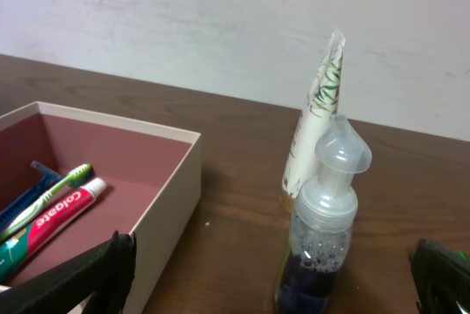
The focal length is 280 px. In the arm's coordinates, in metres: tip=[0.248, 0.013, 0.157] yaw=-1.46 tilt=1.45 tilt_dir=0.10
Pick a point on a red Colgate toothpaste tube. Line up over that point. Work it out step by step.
Red Colgate toothpaste tube: pixel (32, 236)
Going straight down, the gripper lands: below the image
Error right in the image ≈ -0.201 m
Error up in the image ≈ 0.110 m
Image right, in the arm's axes = (cos(yaw), sin(yaw)) = (cos(-1.46), sin(-1.46)) = (0.111, -0.994)
Image up, in the arm's axes = (-sin(yaw), cos(yaw)) = (0.994, 0.111)
Move = error right × image right + error up × image up = -0.201 × (0.111, -0.994) + 0.110 × (0.994, 0.111) = (0.087, 0.212) m
Target = tip + move = (0.248, 0.013) + (0.087, 0.212) = (0.335, 0.225) m
Length of the move = √(0.087² + 0.212²) = 0.229 m
Lined up before the move (within 0.02 m)? 0.229 ≥ 0.02, so no
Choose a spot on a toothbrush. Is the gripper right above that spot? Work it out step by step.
Toothbrush: pixel (77, 177)
Going straight down, the gripper lands: below the image
Error right in the image ≈ -0.205 m
Error up in the image ≈ 0.187 m
Image right, in the arm's axes = (cos(yaw), sin(yaw)) = (cos(-1.46), sin(-1.46)) = (0.111, -0.994)
Image up, in the arm's axes = (-sin(yaw), cos(yaw)) = (0.994, 0.111)
Move = error right × image right + error up × image up = -0.205 × (0.111, -0.994) + 0.187 × (0.994, 0.111) = (0.163, 0.225) m
Target = tip + move = (0.248, 0.013) + (0.163, 0.225) = (0.411, 0.238) m
Length of the move = √(0.163² + 0.225²) = 0.278 m
Lined up (within 0.02 m)? 0.278 ≥ 0.02, so no
